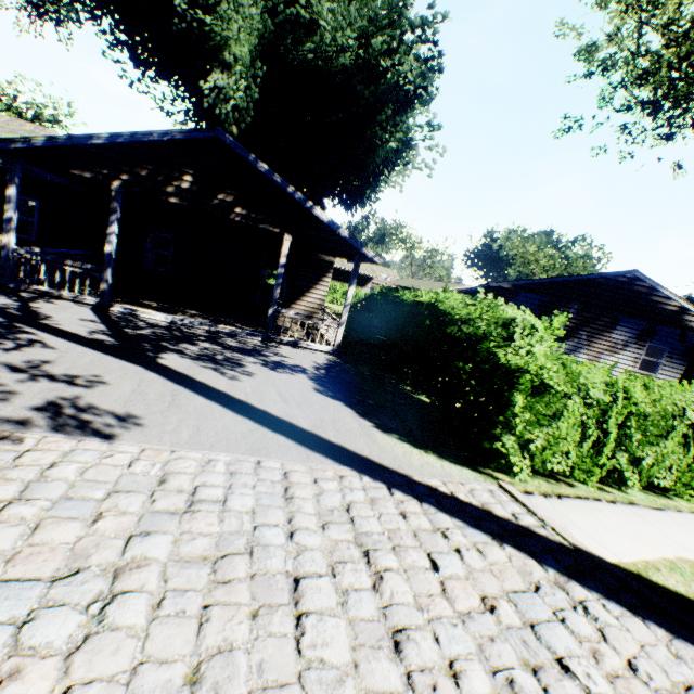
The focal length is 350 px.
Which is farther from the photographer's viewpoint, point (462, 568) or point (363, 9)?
point (363, 9)

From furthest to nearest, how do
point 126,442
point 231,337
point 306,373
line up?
point 231,337, point 306,373, point 126,442

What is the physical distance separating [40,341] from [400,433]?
289 inches

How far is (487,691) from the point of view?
2490 mm

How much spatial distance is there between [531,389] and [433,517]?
2949 millimetres

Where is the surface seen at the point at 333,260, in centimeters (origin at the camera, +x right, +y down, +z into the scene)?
(-65, -417, 1677)

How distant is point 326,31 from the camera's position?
18.6 meters

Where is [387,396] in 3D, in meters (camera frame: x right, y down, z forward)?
(1.08, 1.31, 9.20)

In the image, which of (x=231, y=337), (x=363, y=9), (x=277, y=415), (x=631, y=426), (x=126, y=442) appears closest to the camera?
(x=126, y=442)

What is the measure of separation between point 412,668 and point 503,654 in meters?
0.86

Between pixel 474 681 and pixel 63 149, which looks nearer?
pixel 474 681

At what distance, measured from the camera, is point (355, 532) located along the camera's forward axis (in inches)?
146

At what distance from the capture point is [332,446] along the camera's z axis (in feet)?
18.5

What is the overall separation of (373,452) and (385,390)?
3.96 m

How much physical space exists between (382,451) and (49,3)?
30299 millimetres

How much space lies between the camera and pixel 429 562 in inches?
140

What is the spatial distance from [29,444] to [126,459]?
1003 mm

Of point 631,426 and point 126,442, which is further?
point 631,426

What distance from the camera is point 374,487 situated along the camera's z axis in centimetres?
474

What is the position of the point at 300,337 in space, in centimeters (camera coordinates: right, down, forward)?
(-180, -36, 1358)

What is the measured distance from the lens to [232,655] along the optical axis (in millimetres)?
2277

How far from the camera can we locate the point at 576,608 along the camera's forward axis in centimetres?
346

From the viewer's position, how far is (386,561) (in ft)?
11.2
